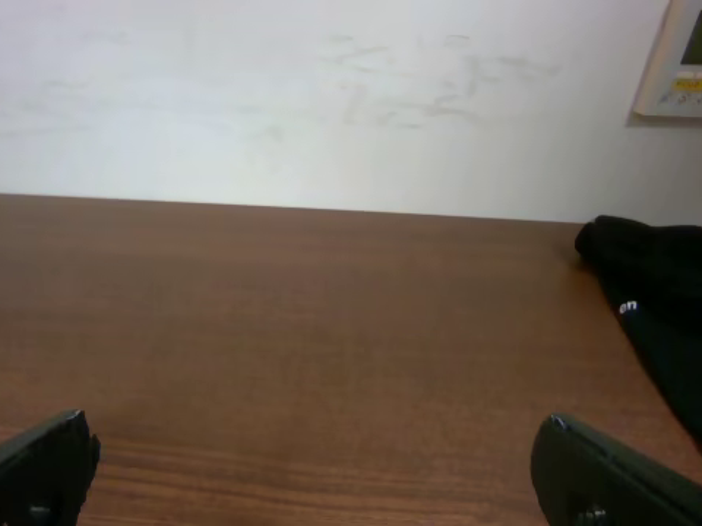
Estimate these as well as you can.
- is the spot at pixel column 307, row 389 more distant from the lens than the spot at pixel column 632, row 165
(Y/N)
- N.
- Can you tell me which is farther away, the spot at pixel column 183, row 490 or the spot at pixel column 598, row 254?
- The spot at pixel column 598, row 254.
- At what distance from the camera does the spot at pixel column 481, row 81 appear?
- 0.560 meters.
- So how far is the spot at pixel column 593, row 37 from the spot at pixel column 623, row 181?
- 0.185 meters.
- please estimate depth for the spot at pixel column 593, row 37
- 0.541 meters.
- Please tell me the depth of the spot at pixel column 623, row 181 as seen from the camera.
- 0.623 meters.
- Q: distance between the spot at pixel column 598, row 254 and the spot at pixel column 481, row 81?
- 0.233 meters.
